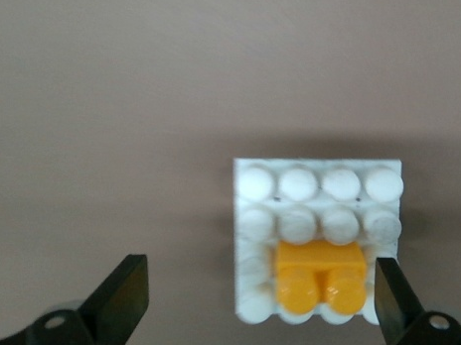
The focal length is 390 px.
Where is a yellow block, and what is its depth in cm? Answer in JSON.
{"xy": [318, 271], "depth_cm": 26.3}
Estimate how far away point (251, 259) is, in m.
0.283
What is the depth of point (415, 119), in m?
0.292
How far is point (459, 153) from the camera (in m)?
0.294
